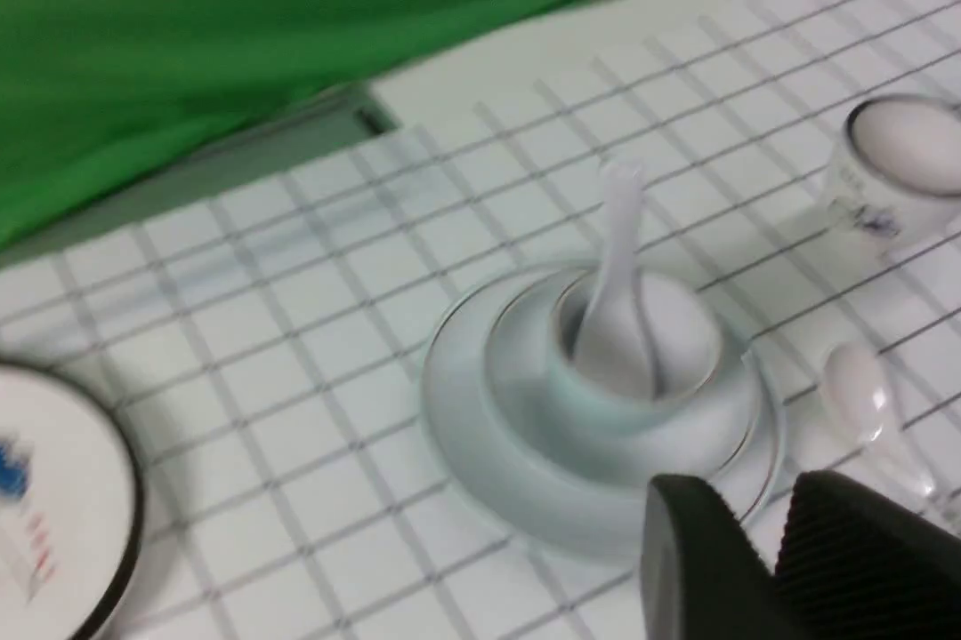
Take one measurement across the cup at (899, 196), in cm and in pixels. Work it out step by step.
True size ~ 8.6 cm
Edge pixels: (876, 250), (941, 101)
Size in the image = sqrt((941 - 876)**2 + (250 - 101)**2) = 163 px
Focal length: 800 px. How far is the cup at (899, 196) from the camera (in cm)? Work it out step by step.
Depth = focal length * true size / size in the image = 800 * 8.6 / 163 = 42.2 cm
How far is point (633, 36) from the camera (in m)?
0.58
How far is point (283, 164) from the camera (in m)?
0.51
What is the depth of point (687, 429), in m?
0.39
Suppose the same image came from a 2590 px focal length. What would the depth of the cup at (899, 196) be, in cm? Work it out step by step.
Depth = focal length * true size / size in the image = 2590 * 8.6 / 163 = 136.7 cm
